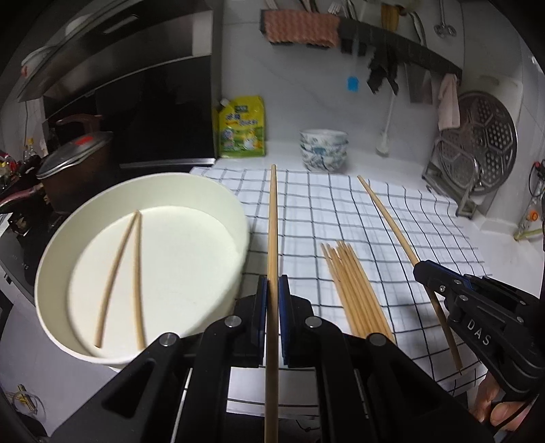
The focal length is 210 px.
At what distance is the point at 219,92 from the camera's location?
465 millimetres

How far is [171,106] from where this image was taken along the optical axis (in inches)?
17.05

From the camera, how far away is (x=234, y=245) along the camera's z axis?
0.26 m

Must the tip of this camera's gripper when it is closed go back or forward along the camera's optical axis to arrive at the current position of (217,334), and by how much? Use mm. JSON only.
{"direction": "back", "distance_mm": 62}

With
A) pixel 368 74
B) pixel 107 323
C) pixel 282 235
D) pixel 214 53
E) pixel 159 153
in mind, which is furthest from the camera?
pixel 159 153

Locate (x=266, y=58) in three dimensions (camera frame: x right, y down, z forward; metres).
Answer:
(-0.016, -0.449, 0.415)

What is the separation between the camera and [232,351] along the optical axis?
0.215 ft

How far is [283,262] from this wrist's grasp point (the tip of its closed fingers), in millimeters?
149

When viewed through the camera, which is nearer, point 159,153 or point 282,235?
point 282,235

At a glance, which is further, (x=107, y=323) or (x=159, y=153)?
(x=159, y=153)

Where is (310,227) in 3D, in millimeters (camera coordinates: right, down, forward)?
(62, -2, 337)

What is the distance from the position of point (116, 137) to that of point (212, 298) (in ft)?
2.06

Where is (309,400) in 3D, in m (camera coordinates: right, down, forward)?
(0.034, 0.158, 0.141)

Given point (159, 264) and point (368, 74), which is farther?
point (368, 74)

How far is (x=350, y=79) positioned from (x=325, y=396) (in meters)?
0.56

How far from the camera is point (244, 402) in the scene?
137 mm

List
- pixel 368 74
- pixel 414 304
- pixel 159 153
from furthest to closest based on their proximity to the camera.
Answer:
pixel 159 153 → pixel 368 74 → pixel 414 304

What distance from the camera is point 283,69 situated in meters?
0.43

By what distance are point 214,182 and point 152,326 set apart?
198 millimetres

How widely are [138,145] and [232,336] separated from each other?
25.65 inches

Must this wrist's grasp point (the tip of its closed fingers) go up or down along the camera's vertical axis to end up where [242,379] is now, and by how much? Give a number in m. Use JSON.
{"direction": "down", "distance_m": 0.105}

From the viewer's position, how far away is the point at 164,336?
64mm

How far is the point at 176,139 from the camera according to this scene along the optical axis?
0.50 m

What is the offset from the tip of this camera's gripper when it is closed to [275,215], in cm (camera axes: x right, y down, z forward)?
(0.3, -4.5, 3.5)

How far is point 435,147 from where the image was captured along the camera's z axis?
18.92 inches

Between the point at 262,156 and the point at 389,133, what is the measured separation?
39.5 centimetres

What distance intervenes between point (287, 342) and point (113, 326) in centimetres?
20.7
